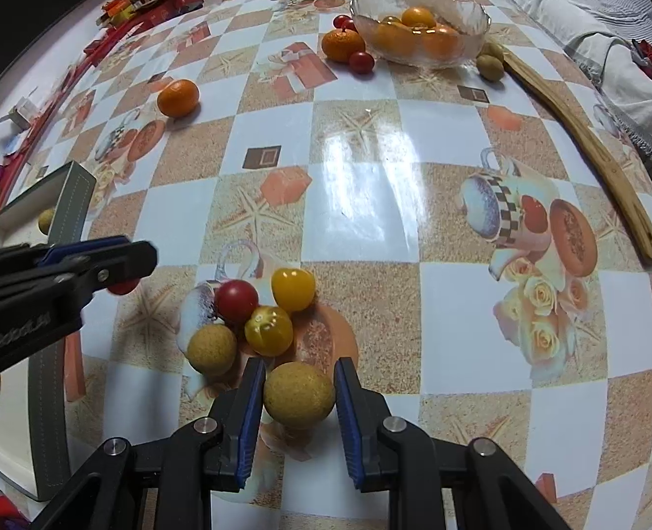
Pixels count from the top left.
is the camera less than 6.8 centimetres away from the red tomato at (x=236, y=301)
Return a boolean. false
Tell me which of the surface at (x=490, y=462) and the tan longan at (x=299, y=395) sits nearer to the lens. surface at (x=490, y=462)
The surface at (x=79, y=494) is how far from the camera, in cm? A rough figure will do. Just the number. 3
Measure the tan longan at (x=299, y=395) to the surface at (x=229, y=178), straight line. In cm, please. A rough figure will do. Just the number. 15
